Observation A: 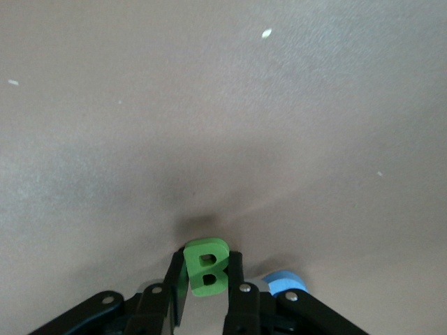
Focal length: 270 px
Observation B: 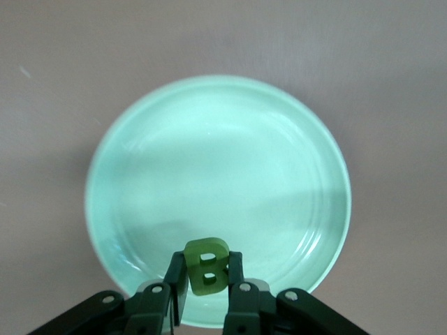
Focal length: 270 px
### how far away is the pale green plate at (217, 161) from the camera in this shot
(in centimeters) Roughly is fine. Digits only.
22

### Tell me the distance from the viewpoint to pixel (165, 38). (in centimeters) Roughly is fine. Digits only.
21

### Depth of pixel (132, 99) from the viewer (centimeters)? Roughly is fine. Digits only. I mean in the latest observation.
21

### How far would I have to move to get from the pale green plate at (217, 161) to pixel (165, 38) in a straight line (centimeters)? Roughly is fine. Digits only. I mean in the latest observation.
10

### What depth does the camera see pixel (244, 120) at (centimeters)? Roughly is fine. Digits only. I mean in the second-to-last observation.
15

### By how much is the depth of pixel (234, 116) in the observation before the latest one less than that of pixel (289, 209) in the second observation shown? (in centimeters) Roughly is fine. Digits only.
8

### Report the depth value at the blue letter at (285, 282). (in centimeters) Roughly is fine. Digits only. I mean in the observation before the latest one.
15

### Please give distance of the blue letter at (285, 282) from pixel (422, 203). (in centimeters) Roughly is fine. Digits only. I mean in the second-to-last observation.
9

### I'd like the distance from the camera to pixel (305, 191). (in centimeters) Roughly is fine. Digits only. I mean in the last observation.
22

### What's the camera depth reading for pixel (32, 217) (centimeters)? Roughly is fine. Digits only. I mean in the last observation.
23

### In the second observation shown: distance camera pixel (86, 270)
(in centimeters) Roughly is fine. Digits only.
24

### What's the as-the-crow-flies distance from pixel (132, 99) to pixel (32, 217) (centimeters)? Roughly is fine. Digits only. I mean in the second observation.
13

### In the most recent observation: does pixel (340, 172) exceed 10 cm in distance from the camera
Yes

